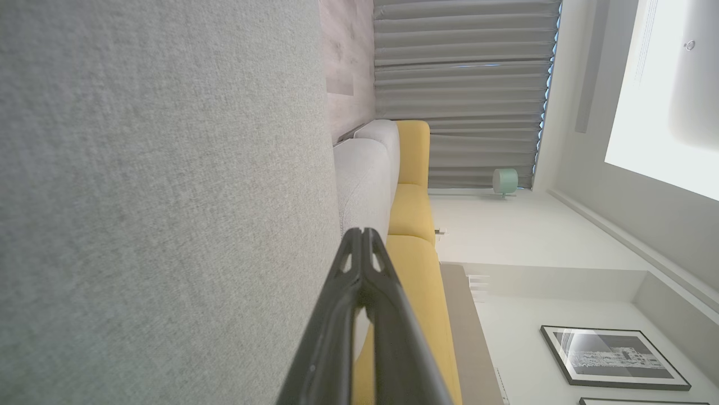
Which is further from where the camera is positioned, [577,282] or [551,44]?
[551,44]

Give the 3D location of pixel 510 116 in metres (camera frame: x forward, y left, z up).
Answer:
(3.377, -1.877, 1.219)

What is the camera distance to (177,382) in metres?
0.132

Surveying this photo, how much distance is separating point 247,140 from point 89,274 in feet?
0.370

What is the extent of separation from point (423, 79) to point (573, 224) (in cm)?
233.2

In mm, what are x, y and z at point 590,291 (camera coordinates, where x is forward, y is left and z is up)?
(1964, -1706, -570)

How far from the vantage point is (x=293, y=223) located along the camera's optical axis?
24.5 cm

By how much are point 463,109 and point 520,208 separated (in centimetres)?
141.5

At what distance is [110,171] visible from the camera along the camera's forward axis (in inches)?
3.98

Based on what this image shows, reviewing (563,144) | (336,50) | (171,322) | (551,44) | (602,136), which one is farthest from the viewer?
(563,144)

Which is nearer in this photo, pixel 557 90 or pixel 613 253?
pixel 613 253

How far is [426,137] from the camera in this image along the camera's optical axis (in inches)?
111.62

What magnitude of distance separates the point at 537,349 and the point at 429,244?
2.986ft

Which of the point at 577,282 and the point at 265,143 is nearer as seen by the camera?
the point at 265,143

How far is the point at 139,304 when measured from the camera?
11.3 centimetres

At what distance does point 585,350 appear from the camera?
1.597 metres

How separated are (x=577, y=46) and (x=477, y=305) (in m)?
3.142

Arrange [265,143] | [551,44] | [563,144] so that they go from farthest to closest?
[563,144] > [551,44] > [265,143]

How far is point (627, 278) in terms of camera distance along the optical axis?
6.185 feet

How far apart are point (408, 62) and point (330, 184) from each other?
11.725 ft

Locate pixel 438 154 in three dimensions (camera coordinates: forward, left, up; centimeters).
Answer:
(370.6, -107.3, 79.9)

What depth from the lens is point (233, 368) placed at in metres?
0.171

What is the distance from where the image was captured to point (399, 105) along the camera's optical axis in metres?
3.561
